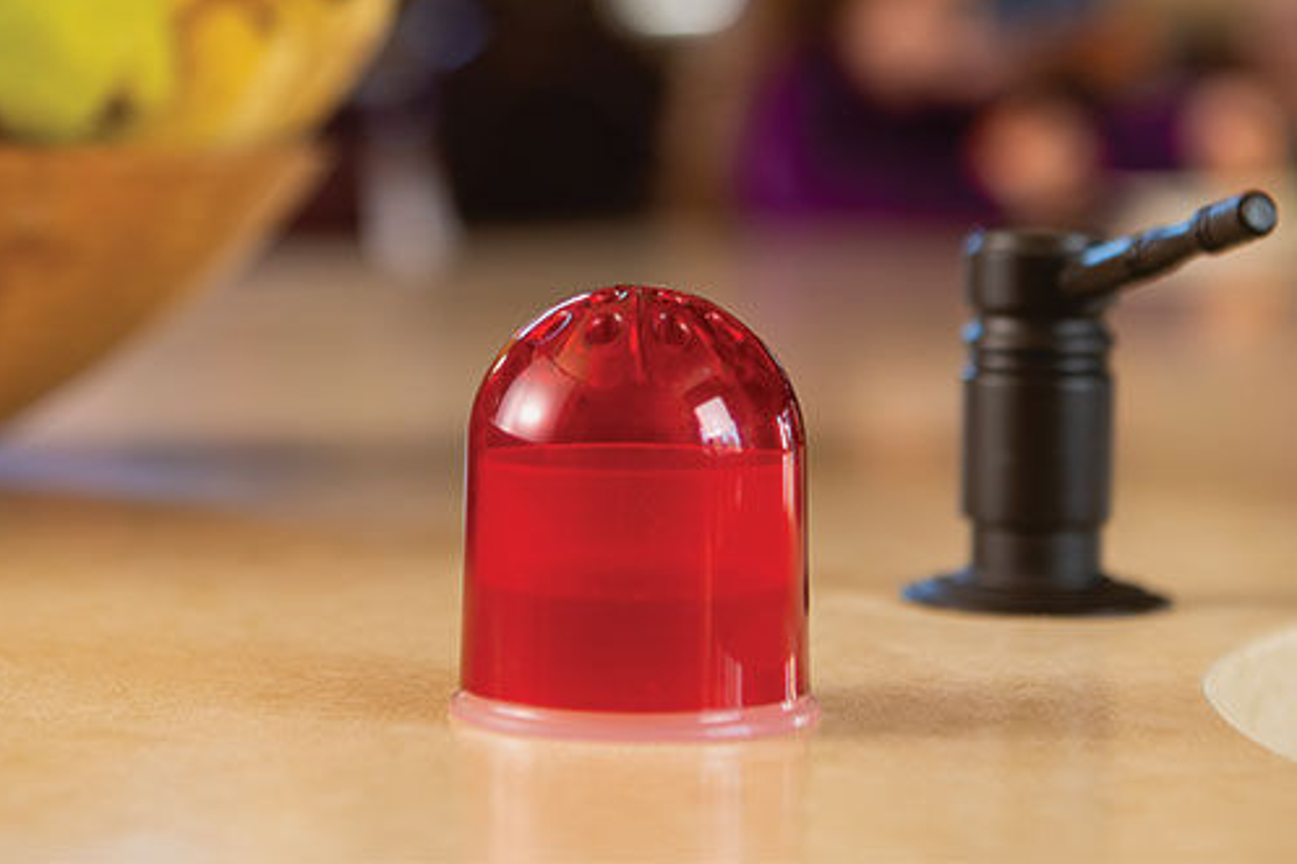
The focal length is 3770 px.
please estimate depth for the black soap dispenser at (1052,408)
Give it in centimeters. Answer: 69.1 centimeters
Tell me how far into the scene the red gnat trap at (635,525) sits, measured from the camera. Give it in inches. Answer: 23.4 inches
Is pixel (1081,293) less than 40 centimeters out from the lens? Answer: No
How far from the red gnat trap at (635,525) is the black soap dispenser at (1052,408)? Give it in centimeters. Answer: 12.7 centimeters
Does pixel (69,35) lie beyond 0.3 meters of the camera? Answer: Yes
